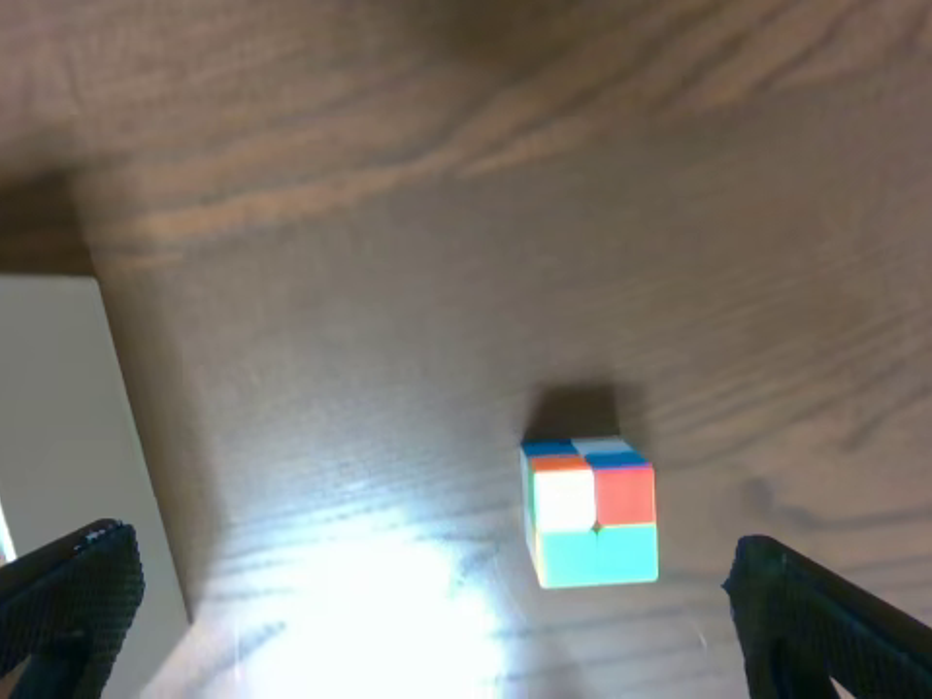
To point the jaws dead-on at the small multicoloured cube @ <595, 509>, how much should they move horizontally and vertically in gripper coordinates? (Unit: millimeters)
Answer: right by 68 / down by 99
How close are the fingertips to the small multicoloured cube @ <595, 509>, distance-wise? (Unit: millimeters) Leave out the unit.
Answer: 183
